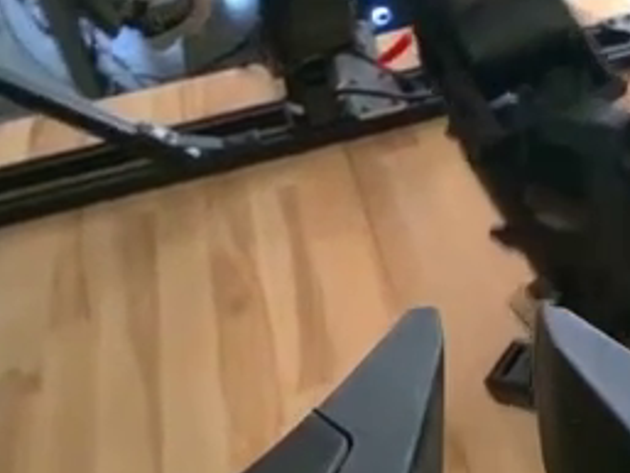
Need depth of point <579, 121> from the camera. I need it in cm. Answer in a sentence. From the lens, point <579, 121> is about 36.1 centimetres away.
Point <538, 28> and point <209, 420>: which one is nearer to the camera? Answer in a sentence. Point <538, 28> and point <209, 420> differ in depth, and the closer of them is point <538, 28>.
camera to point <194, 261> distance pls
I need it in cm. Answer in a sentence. The depth of point <194, 261> is 71.0 centimetres.
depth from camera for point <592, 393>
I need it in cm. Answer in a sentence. As far as I can tell, point <592, 393> is 8.0 centimetres from the camera.
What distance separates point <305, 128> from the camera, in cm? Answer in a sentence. The estimated depth of point <305, 128> from the camera is 78.7 centimetres.
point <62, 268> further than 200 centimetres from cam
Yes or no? no
